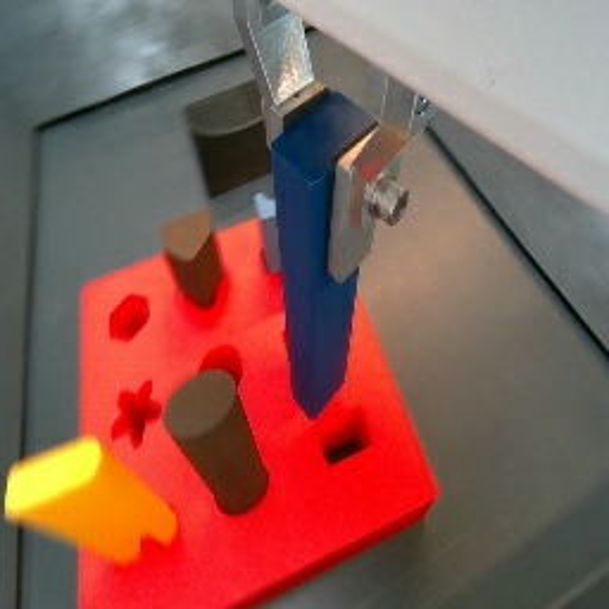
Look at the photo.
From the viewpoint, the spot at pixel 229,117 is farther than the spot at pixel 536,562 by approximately 9.3 in.
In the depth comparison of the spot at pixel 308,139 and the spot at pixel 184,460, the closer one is the spot at pixel 308,139.
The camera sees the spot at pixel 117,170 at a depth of 19.4 in.
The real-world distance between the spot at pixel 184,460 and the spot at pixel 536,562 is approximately 10.0 in.
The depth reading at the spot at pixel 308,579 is 10.2 in.
